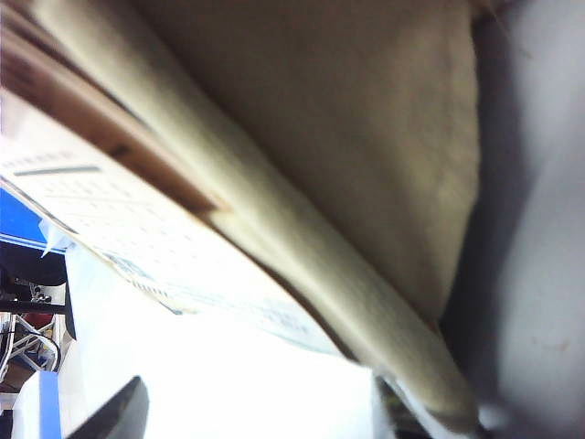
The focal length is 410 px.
The camera is separated from the point at (554,375) by 0.097 m.
The estimated depth of the point at (493,310) from the camera is 0.113 m.
The image puts the point at (88,411) at a depth of 0.351 m.
In this photo, of the point at (122,305) and the point at (306,413), the more distant one is the point at (122,305).
The point at (328,54) has a depth from the camera of 0.083 m.
